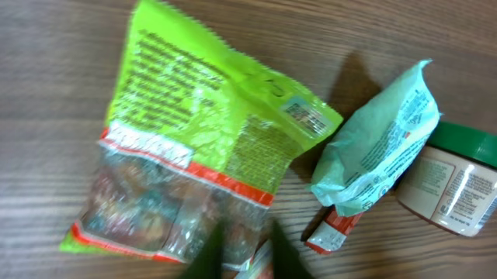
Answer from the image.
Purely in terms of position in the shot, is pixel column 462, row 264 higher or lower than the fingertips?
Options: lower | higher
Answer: lower
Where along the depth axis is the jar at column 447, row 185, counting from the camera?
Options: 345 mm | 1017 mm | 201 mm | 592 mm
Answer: 201 mm
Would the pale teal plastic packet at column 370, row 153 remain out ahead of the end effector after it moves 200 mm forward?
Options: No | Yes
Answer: No
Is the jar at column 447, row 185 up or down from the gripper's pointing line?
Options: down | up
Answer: down
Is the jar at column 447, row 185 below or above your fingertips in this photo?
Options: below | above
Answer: above
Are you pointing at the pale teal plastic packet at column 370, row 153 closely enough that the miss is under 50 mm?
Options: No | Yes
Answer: No
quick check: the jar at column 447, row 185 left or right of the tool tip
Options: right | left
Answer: right
